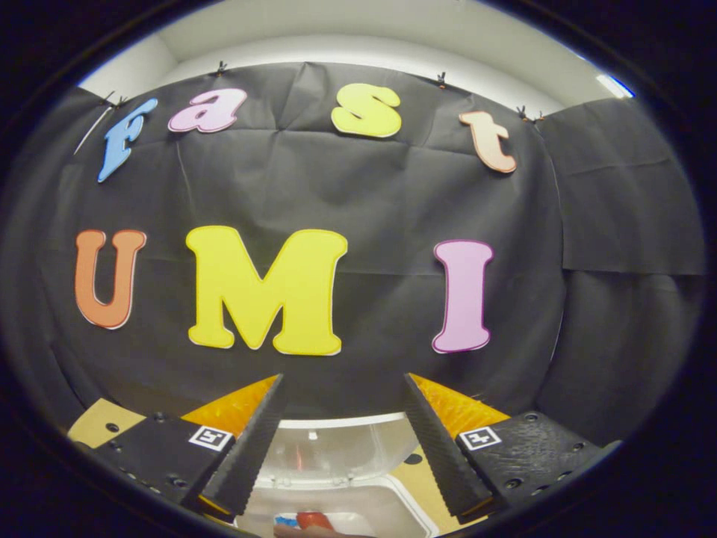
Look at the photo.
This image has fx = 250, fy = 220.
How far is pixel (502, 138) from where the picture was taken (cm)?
54.7
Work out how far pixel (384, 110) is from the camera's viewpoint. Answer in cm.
51.8
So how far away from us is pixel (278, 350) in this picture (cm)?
45.3
